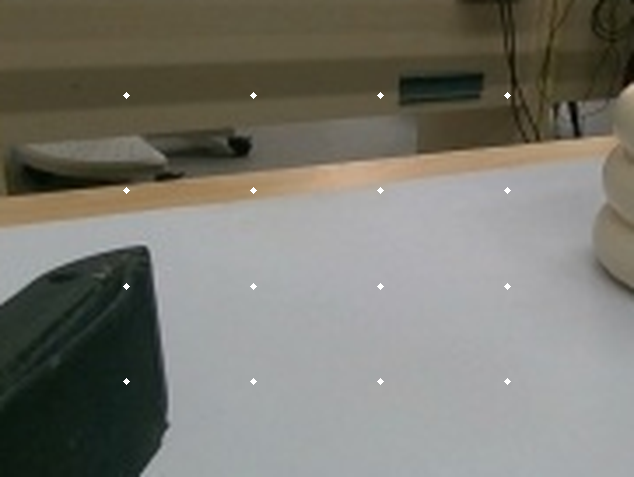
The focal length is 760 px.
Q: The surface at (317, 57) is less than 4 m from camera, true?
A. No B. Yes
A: B
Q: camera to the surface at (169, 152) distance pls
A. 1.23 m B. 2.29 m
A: B
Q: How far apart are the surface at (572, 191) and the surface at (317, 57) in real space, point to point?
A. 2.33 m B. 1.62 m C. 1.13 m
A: C
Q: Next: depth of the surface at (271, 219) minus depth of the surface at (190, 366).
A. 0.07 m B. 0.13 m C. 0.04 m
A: B
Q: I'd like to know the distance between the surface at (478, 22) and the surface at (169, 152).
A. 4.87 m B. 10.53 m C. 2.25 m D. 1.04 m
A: D
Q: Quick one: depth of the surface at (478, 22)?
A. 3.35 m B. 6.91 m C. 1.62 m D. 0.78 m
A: C
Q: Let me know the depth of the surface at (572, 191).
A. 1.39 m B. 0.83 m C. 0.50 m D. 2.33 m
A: C
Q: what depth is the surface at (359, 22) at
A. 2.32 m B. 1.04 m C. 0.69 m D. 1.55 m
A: D
